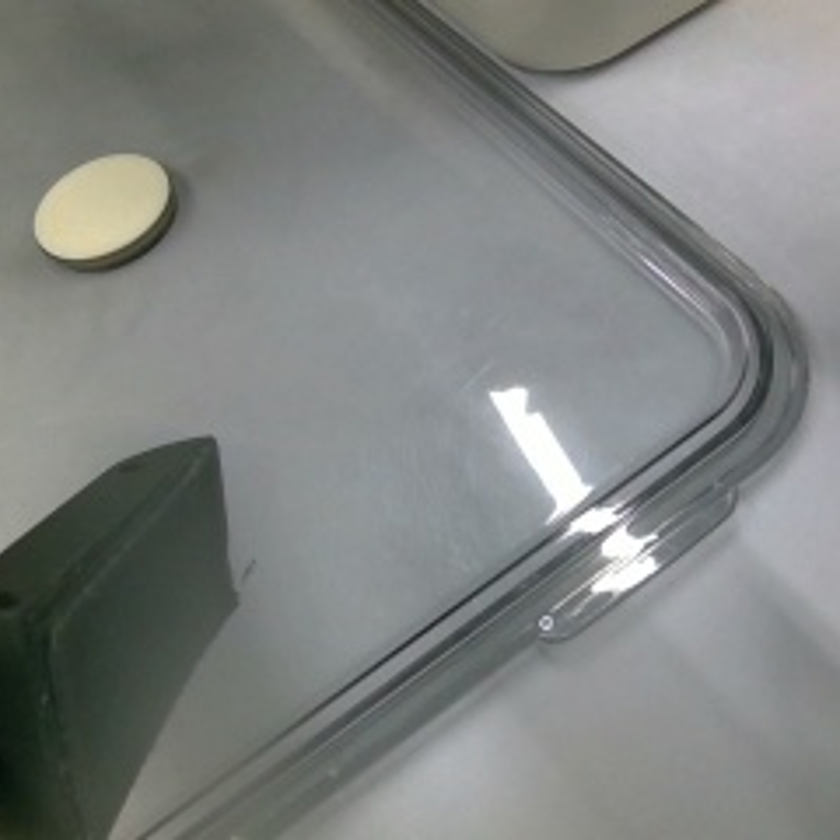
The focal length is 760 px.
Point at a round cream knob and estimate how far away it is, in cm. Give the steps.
Location: (110, 211)
Edge pixels: (37, 235), (177, 189)
Span in pixels = √((177 − 37)² + (235 − 189)²) = 147 px
True span ≈ 3.6 cm
Depth = focal length × true span / span in pixels = 760 × 3.6 / 147 = 18.6 cm
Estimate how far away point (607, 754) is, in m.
0.117
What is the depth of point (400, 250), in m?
0.174
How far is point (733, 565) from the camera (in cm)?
12.9
